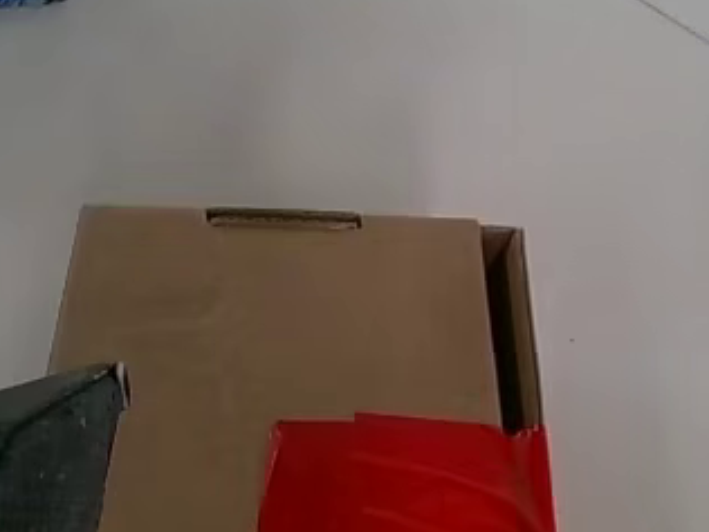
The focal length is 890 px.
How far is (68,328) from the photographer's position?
0.161 meters

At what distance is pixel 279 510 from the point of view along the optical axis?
0.478 feet

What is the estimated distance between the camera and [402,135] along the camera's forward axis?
30.6 cm

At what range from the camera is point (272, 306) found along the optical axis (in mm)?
171

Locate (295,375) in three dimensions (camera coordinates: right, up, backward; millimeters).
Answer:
(-11, -20, -162)

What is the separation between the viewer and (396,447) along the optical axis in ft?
0.508

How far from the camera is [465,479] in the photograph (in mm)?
152

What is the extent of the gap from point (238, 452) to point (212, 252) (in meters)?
0.043

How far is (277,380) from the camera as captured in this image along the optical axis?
161 mm

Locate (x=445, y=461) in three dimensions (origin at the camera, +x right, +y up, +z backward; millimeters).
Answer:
(16, -35, -154)

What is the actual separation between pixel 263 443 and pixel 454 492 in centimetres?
3.4

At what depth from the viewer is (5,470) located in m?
0.071

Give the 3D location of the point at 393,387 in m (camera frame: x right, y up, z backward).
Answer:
(0.007, -0.023, -0.163)

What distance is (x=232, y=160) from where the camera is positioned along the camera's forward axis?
295mm

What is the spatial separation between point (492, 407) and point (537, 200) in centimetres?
14.1
